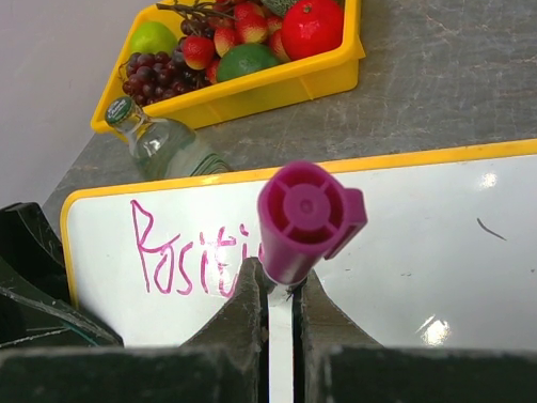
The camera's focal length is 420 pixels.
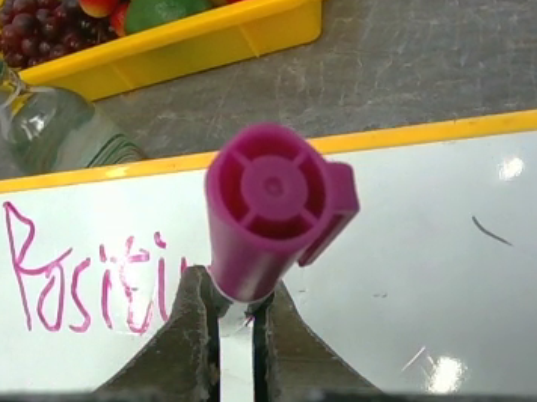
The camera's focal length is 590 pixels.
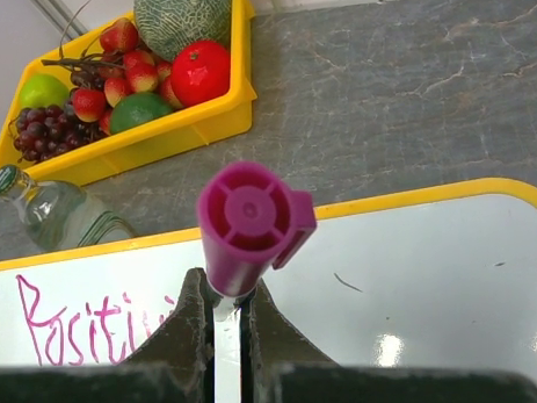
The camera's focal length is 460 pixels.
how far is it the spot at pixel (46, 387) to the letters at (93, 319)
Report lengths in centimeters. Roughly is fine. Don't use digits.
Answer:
Twenty-three centimetres.
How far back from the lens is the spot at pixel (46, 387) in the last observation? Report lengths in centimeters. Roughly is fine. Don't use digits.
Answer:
Four centimetres.
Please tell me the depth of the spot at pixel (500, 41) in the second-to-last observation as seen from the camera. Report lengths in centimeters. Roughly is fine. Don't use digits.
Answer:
Forty centimetres.
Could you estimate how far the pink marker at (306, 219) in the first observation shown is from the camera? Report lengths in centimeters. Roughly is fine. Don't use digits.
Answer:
Six centimetres.
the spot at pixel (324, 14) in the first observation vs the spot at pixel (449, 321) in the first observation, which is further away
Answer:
The spot at pixel (324, 14) in the first observation.
